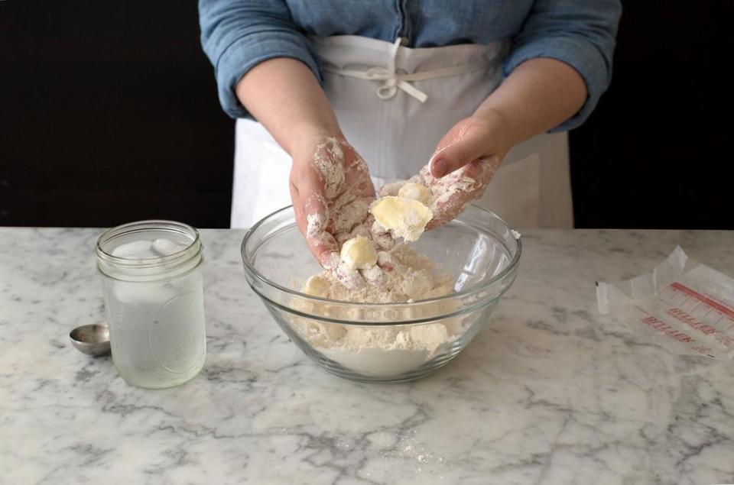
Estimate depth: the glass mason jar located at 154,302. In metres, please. roughly 0.939 metres
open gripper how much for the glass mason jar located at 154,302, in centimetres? roughly 7.3 centimetres
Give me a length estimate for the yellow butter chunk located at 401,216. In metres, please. roughly 0.047 metres
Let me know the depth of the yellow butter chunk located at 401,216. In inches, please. roughly 39.0 inches
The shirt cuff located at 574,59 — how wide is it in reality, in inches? roughly 3.8 inches
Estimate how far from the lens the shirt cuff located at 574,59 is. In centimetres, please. roughly 121.0 centimetres
